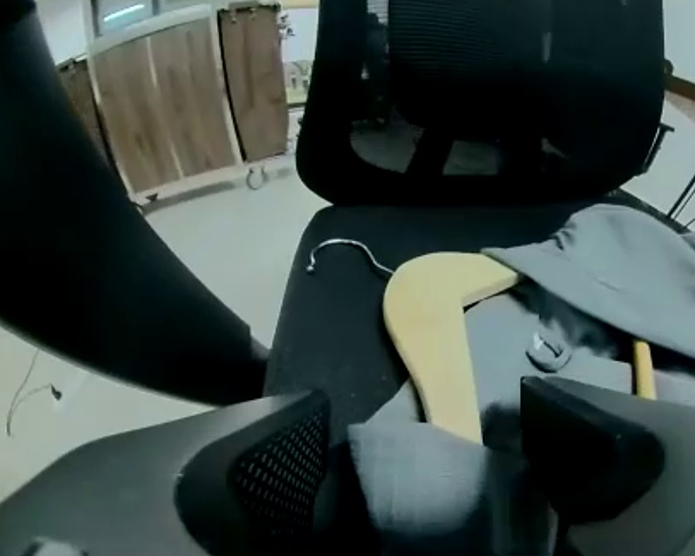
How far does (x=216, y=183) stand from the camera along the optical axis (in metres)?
1.620

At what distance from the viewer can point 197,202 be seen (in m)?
1.479

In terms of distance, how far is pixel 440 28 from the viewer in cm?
14.7

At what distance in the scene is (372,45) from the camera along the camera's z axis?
0.164 m

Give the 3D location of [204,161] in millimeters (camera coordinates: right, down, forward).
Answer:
(-800, -604, 1304)

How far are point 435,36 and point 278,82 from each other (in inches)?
54.79

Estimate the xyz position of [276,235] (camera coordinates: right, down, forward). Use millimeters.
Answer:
(-324, -189, 1182)

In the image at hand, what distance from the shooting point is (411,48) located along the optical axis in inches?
6.40

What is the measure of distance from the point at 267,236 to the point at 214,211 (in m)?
0.462

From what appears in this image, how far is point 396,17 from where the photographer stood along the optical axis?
5.78 inches

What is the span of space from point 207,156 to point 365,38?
1443mm

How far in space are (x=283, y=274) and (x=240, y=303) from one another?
0.188 metres

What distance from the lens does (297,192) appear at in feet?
4.699

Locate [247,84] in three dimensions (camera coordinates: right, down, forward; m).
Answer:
(-0.562, -0.956, 1.129)

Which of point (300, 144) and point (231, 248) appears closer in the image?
point (300, 144)

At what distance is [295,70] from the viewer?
323.5 centimetres

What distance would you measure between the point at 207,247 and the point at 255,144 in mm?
626

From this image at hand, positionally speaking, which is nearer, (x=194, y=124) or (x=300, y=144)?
(x=300, y=144)

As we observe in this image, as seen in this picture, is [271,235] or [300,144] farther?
[271,235]

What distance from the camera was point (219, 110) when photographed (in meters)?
1.159

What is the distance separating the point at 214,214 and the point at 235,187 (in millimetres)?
291
